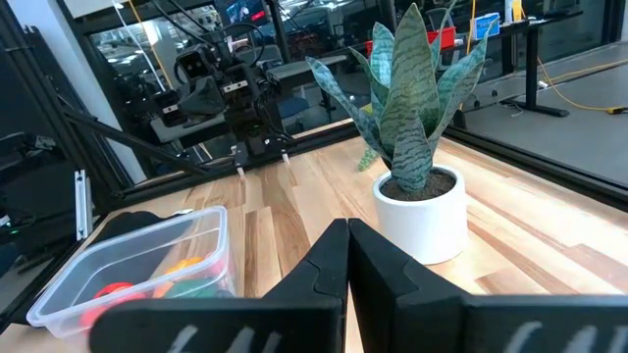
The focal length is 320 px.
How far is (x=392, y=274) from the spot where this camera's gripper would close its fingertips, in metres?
0.043

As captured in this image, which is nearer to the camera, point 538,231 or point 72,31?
point 538,231

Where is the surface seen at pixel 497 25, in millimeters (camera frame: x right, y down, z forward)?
(1310, -1117, 2314)

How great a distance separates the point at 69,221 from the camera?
2.357 feet

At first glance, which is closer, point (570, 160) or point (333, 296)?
point (333, 296)

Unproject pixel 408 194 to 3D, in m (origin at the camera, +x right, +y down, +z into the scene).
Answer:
(0.092, 0.017, 0.329)

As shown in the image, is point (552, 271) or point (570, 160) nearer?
point (552, 271)

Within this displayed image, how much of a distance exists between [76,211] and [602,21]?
5679 mm

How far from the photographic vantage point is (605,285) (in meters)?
0.261

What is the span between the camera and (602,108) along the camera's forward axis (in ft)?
8.833

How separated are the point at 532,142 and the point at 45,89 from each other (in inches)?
114.75

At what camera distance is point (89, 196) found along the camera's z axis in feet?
2.209

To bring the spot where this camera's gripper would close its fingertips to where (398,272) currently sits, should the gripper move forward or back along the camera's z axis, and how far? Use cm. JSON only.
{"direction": "back", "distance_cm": 4.2}

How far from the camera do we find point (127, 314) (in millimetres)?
35

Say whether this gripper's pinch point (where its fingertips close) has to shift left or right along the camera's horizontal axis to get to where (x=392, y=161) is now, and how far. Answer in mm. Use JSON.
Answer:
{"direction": "right", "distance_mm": 62}

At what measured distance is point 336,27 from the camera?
3.512 m

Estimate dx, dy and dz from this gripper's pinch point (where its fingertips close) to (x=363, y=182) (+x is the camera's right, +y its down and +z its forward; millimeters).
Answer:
(65, -10, 437)

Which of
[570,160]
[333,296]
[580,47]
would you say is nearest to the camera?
[333,296]

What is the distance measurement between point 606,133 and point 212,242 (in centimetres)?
299.2

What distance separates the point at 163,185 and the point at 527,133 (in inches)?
113.54

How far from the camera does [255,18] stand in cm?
129.5

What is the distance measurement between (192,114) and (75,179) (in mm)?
396

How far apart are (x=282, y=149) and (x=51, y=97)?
470 mm

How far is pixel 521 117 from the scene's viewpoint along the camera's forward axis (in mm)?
3034

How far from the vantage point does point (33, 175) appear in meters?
0.754

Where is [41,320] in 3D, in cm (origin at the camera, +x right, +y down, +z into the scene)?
(-23.0, 11.8, 26.1)

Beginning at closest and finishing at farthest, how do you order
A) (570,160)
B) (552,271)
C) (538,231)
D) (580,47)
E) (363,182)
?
1. (552,271)
2. (538,231)
3. (363,182)
4. (570,160)
5. (580,47)
